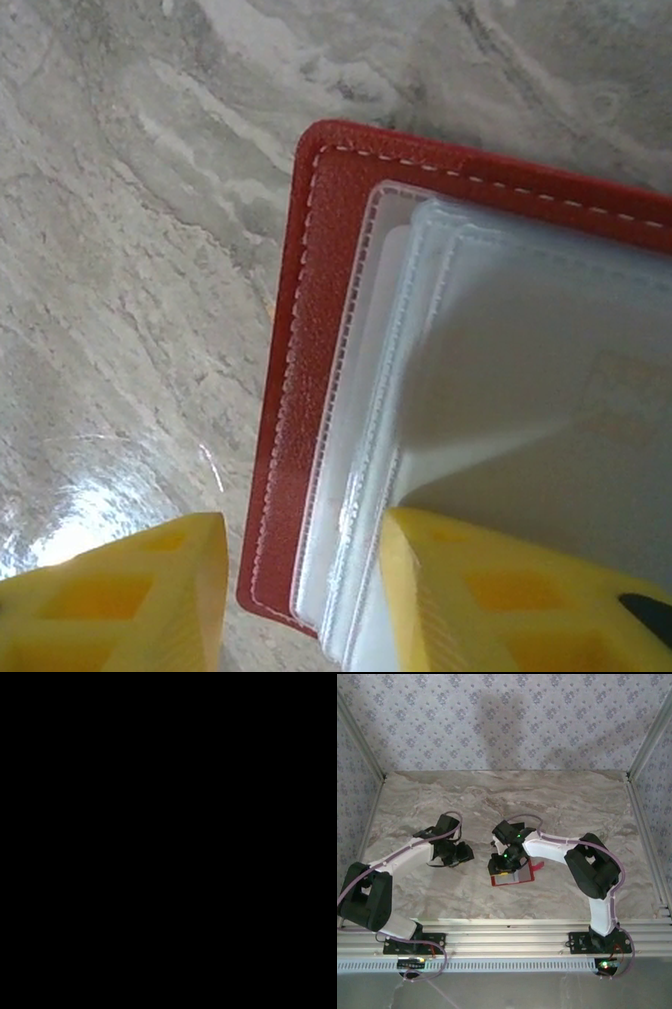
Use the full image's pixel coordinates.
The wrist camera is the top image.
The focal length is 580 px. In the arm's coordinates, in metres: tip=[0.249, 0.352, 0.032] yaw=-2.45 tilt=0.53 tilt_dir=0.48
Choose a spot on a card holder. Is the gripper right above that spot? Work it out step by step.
Card holder: pixel (315, 259)
Where the gripper would land: (331, 507)
Error right in the image ≈ -0.003 m
Error up in the image ≈ 0.044 m
Image right, in the arm's axes = (cos(yaw), sin(yaw)) = (cos(-2.45), sin(-2.45)) = (-0.770, -0.638)
Image up, in the arm's axes = (-sin(yaw), cos(yaw)) = (0.638, -0.770)
Move = error right · image right + error up · image up = -0.003 · (-0.770, -0.638) + 0.044 · (0.638, -0.770) = (0.030, -0.032) m
Goal = tip + move = (0.249, 0.352) + (0.030, -0.032) = (0.279, 0.320) m
Distance to move = √(0.030² + (-0.032)²) = 0.044 m
Lined up (within 0.02 m)? 0.044 ≥ 0.02, so no
